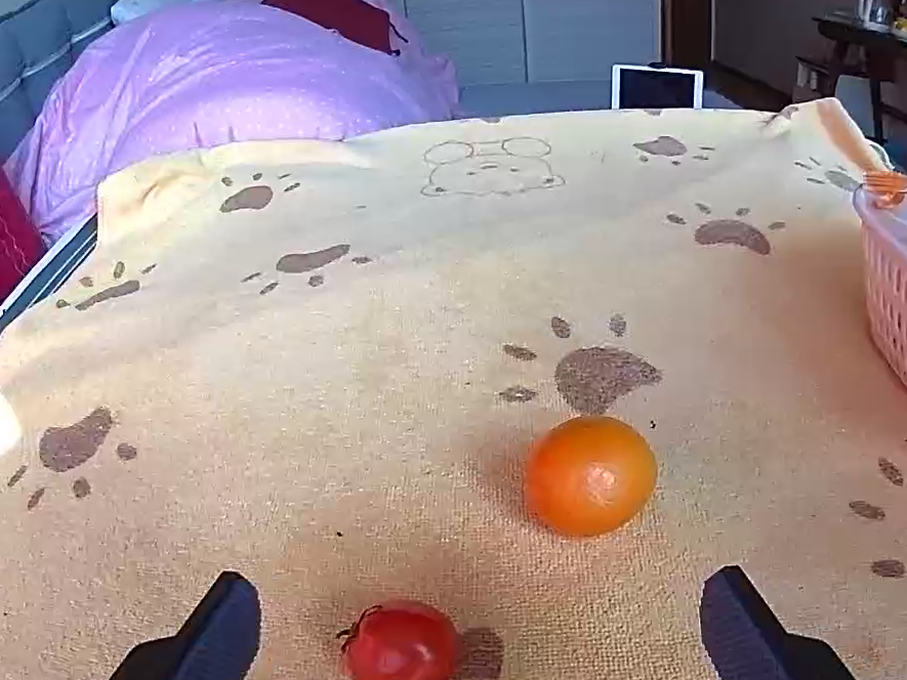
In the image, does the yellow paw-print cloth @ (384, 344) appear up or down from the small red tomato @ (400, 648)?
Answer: Up
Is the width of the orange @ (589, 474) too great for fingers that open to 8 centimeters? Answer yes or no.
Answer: No
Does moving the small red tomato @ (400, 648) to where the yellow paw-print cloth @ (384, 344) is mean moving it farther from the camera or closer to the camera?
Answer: Farther
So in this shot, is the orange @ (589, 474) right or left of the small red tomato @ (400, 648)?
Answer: Right
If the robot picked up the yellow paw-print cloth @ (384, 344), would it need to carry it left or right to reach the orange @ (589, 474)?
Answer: Right
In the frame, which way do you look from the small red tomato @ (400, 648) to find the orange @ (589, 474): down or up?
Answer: Up
